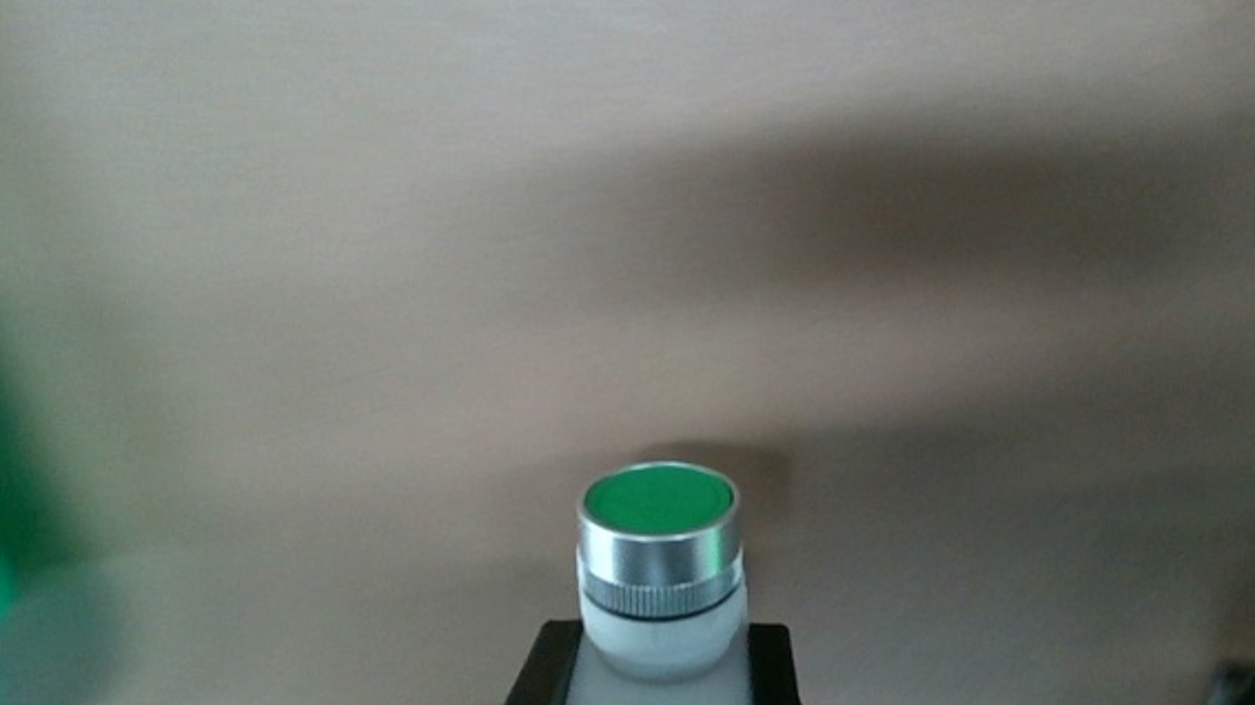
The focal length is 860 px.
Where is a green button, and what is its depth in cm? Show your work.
Pixel: (644, 499)
Endpoints: (584, 498), (732, 498)
Size in pixels = 732 - 584 = 148 px
True size ≈ 2.5 cm
Distance from the camera = focal length × true size / size in pixels = 860 × 2.5 / 148 = 14.5 cm
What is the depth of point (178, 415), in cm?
17.8
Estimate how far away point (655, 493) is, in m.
0.15
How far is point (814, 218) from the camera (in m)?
0.15
